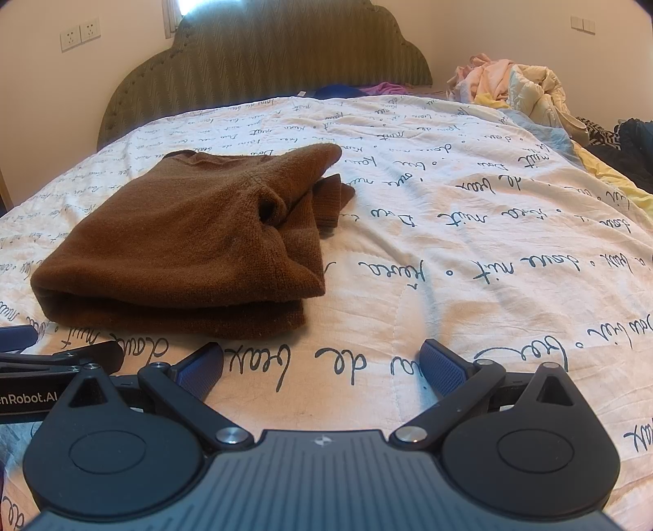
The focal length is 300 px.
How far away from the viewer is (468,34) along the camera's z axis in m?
1.49

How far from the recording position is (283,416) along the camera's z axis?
12.3cm

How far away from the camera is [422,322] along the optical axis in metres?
0.16

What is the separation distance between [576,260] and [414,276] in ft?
0.43

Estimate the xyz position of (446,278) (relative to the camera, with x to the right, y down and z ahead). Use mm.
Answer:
(76, 3, 181)

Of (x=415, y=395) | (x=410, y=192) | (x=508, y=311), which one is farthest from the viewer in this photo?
(x=410, y=192)

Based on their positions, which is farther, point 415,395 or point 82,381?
point 415,395

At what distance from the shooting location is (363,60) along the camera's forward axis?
1.48 meters

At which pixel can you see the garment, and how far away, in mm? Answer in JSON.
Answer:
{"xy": [184, 241], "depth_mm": 171}

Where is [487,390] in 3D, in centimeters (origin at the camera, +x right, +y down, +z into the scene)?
(4.4, 3.2, 7.0)

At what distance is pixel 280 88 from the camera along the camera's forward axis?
128.3cm

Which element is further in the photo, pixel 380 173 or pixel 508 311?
pixel 380 173

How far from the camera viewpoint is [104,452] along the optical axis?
0.04 m

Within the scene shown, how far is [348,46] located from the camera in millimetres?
1376

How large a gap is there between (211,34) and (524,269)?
142.5cm

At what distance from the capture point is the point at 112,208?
197 millimetres

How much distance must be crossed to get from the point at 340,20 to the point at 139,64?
3.562 feet

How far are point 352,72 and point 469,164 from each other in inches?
61.28
